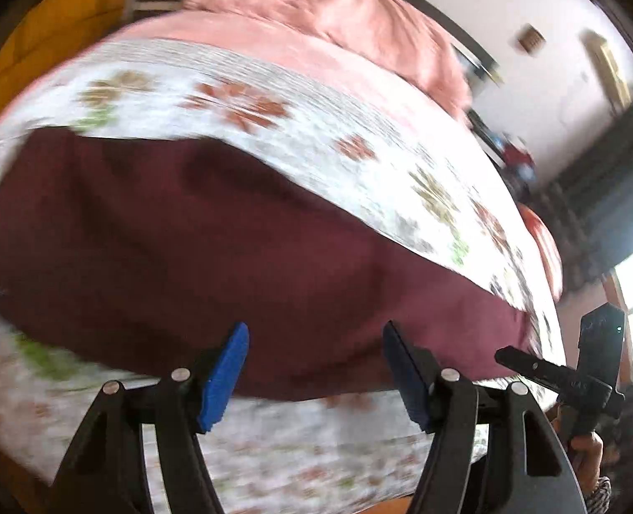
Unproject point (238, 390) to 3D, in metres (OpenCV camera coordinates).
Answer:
(-0.058, 0.098, 0.163)

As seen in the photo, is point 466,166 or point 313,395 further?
point 466,166

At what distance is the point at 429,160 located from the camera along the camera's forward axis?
532 mm

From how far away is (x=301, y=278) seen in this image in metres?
0.234

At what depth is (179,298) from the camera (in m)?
0.174

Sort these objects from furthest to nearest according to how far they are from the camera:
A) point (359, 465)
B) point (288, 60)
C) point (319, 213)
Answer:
point (288, 60) > point (319, 213) > point (359, 465)

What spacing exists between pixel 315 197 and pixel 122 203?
20.6 centimetres

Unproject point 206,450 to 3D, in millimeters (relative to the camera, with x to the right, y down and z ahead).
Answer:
(-76, 133, 126)

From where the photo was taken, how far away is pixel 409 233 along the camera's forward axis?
0.344 m

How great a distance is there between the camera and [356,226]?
29.9 centimetres

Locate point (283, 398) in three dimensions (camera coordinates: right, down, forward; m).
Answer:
(-0.025, 0.109, 0.175)

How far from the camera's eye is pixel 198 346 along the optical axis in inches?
6.44

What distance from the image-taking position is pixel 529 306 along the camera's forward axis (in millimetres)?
458

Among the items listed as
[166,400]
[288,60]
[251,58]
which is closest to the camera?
[166,400]

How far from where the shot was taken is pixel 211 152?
0.236m

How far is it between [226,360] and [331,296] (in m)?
0.162

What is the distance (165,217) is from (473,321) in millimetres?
410

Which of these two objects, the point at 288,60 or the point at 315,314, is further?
the point at 288,60

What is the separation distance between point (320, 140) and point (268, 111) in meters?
0.093

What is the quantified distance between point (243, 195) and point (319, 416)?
0.712 ft

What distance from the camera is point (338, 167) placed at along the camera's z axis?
34.2 centimetres

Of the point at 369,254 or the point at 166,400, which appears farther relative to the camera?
the point at 369,254

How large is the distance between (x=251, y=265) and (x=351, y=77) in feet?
2.361
